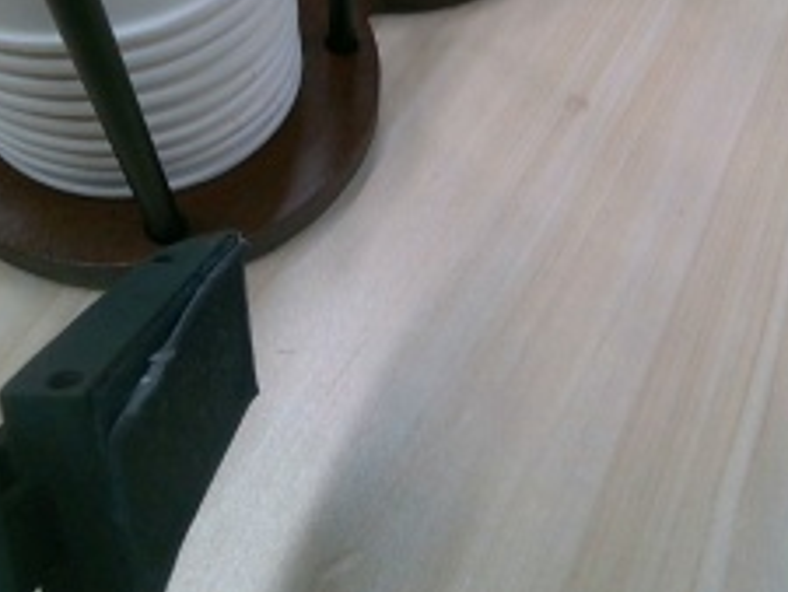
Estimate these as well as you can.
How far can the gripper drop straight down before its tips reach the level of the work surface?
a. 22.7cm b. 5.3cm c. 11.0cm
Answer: b
